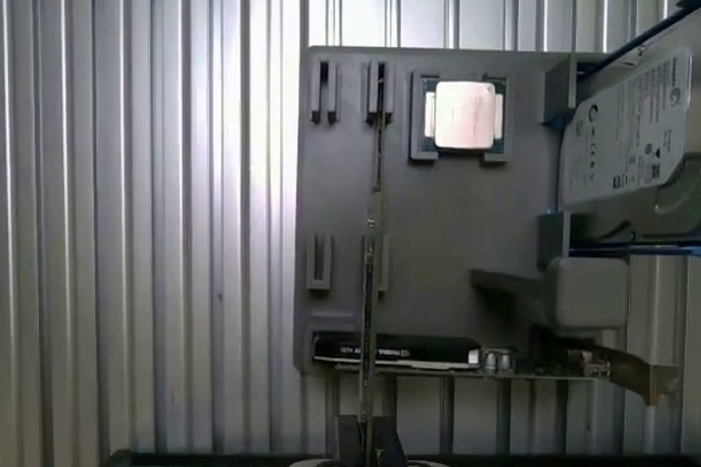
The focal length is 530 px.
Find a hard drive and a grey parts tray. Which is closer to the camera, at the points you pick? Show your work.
Hard drive: at (653, 152), depth ~ 23.7 cm
Grey parts tray: at (463, 211), depth ~ 34.3 cm
Compare the depths: 23.7 < 34.3
Closer to the camera: hard drive
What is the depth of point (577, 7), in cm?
34.6
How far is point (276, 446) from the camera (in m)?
0.368
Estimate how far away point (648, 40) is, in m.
0.238
